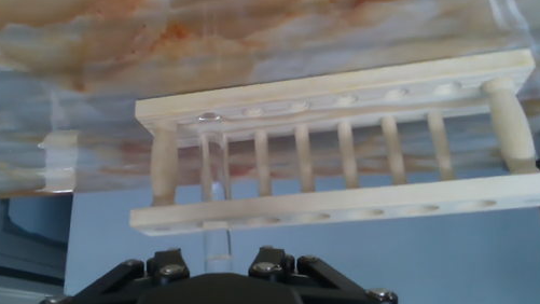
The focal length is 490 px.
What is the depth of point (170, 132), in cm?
31.2
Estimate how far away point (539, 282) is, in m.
0.58
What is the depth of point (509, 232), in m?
0.60
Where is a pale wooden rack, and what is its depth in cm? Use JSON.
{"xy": [430, 91], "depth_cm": 28.8}
